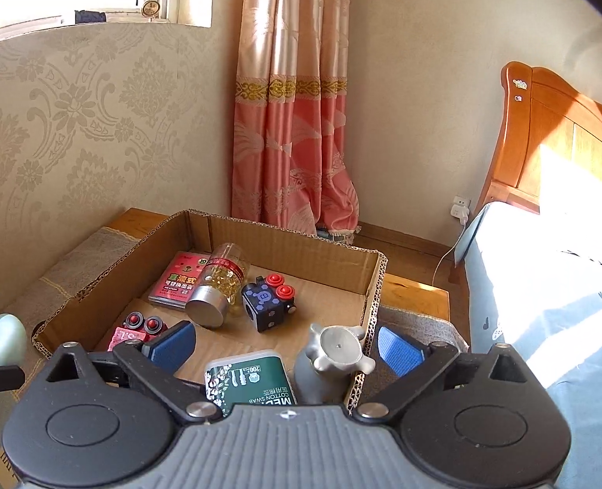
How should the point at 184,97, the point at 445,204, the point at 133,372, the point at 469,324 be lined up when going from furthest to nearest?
the point at 445,204 → the point at 469,324 → the point at 184,97 → the point at 133,372

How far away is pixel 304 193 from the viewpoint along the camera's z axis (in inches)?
41.70

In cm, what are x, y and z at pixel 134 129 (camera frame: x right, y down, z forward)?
(-31.4, -22.5, 45.7)

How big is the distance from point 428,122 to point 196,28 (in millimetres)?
1010

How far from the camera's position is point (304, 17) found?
0.656 meters

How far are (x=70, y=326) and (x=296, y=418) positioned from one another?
0.262m

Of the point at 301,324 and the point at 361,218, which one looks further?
the point at 361,218

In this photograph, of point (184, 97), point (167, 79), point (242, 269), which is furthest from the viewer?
point (184, 97)

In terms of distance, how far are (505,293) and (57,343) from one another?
98.4cm

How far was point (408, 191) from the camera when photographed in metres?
1.309

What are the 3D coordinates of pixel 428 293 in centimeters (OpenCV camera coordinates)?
(17.7, 6.6, 37.2)

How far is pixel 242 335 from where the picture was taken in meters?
0.276

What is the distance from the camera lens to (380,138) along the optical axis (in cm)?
121.7

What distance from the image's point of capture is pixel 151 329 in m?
0.228

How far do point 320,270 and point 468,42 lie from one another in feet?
4.104

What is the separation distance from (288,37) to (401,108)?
688mm

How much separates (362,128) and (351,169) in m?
0.207

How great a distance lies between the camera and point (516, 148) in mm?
871

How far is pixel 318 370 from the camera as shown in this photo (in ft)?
0.572

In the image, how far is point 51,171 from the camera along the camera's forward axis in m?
0.306

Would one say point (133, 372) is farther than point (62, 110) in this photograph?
No

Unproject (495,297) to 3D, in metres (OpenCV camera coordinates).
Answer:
(0.613, 0.156, 0.755)

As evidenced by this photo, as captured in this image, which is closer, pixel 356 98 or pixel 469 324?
pixel 469 324
